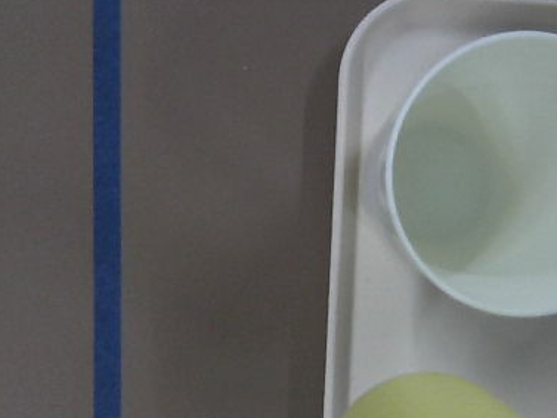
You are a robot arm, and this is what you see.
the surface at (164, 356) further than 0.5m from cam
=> No
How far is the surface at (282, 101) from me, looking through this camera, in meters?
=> Around 0.261m
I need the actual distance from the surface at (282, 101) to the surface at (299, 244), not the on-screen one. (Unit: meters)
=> Around 0.055m
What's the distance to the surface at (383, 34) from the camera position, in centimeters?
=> Around 25.9cm
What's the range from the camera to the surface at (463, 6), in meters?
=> Around 0.258m
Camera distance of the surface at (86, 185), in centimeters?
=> Around 25.4cm
